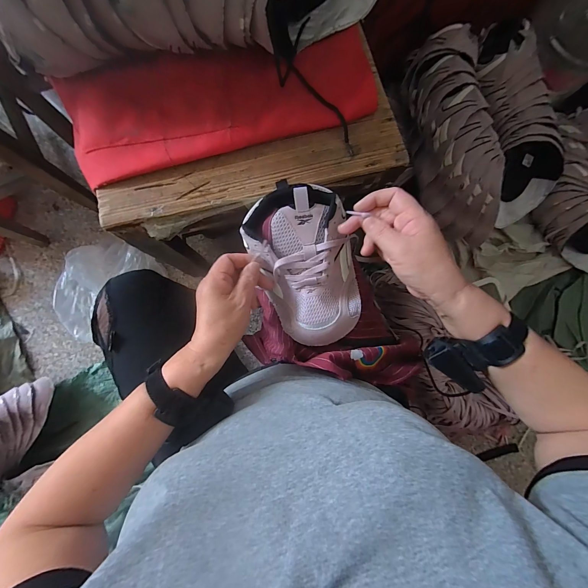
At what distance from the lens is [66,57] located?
0.340m

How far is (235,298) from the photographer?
0.325 m

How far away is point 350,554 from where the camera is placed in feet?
0.524

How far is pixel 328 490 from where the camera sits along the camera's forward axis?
7.67 inches

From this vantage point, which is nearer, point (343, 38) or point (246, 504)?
point (246, 504)

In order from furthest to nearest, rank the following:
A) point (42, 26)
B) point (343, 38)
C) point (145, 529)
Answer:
point (343, 38)
point (42, 26)
point (145, 529)

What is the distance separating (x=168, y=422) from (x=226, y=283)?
0.157 m

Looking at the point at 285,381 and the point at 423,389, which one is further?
the point at 423,389

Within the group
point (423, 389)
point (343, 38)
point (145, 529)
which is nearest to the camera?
point (145, 529)

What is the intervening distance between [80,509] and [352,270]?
38.0cm

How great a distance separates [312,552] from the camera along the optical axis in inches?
6.42

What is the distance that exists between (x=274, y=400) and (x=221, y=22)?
1.410ft

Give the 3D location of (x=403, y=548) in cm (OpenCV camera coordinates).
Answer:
(6.3, 14.7, 16.6)

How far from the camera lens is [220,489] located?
20.2 centimetres

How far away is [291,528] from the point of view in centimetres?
18.1

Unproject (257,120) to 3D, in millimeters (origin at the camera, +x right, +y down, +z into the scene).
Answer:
(-49, -235, 389)

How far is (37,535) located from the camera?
0.784 feet

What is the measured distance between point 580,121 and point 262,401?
3.707ft

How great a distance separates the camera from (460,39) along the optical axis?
0.600 m

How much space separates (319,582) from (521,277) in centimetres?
88.0

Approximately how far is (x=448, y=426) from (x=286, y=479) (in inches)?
24.41

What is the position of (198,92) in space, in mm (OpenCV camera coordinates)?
(-127, -267, 381)
